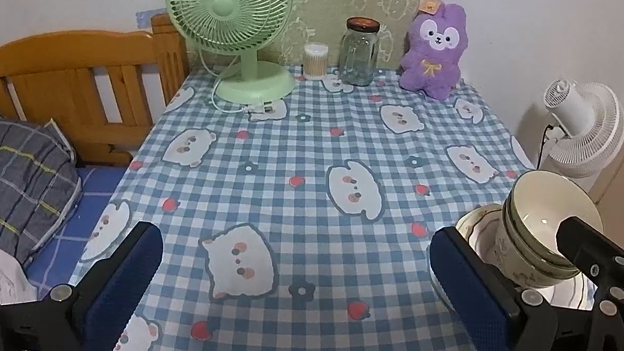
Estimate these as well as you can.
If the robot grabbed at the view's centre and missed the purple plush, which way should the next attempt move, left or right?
Right
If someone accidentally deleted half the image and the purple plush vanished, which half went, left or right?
Right
